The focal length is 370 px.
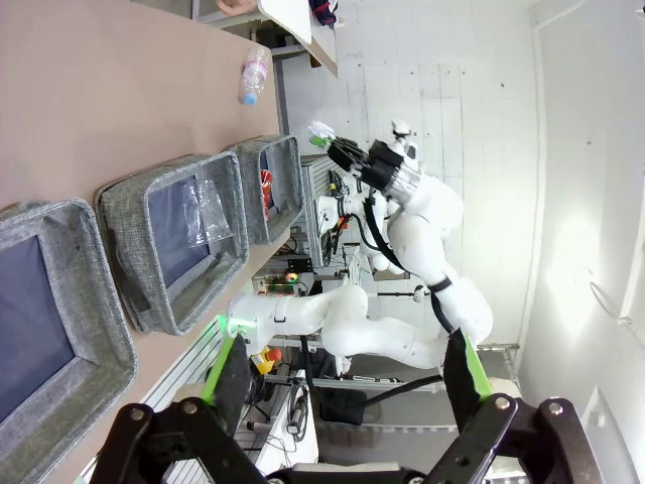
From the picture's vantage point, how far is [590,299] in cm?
218.7

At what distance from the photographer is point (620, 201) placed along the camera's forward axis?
1755 millimetres

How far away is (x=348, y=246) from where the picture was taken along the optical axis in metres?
2.741

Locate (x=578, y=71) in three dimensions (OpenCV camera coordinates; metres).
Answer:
(1.944, -1.361, 2.086)

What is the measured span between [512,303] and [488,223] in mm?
1004

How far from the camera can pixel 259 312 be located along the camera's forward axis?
1025 mm

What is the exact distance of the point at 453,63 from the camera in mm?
3144

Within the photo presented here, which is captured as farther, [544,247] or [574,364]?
[544,247]

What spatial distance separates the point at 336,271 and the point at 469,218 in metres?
1.821

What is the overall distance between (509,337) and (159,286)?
171.61 inches

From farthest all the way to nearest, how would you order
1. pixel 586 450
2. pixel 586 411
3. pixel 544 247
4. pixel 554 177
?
1. pixel 544 247
2. pixel 554 177
3. pixel 586 411
4. pixel 586 450

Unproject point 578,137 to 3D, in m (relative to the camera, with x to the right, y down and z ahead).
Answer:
(1.980, -0.866, 2.287)

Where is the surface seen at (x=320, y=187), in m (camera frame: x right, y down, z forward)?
(-0.028, -0.372, 2.198)

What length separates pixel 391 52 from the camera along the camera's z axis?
10.622 ft

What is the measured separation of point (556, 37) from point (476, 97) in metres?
1.064

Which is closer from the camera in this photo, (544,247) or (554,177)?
(554,177)

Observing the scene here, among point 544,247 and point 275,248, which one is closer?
point 275,248

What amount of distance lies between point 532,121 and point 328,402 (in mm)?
3269

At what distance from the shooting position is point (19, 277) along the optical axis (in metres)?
0.289

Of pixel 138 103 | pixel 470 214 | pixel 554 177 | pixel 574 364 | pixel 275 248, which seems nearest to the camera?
pixel 138 103

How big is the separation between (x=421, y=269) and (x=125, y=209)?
554mm

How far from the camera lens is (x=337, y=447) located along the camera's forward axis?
9.876 feet

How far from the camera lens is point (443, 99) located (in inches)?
129.27
